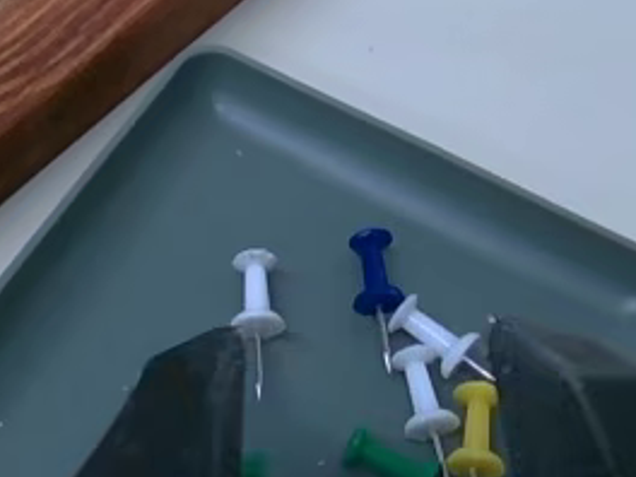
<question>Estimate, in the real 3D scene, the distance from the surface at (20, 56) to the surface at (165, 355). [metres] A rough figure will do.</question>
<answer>0.08 m.</answer>
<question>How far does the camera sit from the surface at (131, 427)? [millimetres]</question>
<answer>74 mm.</answer>
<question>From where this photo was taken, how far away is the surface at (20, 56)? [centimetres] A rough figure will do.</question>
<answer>15 cm.</answer>
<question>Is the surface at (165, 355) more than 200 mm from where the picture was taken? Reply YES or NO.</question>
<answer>NO.</answer>
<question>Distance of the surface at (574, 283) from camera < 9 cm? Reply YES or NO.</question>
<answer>NO.</answer>
